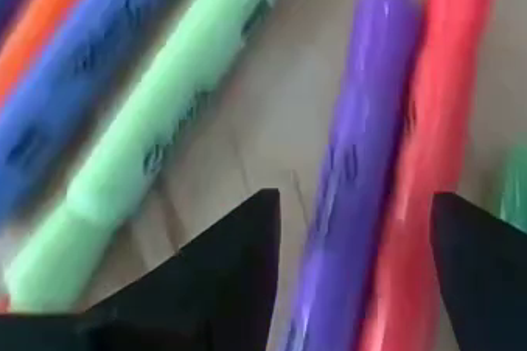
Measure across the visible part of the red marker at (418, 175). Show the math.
Actual span ≈ 1.5 cm
Endpoints: (397, 172), (456, 182)
Apparent span = √((456 − 397)² + (182 − 172)²) = 60 px
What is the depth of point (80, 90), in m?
0.129
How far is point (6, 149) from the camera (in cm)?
12.3
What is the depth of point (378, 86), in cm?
12.2
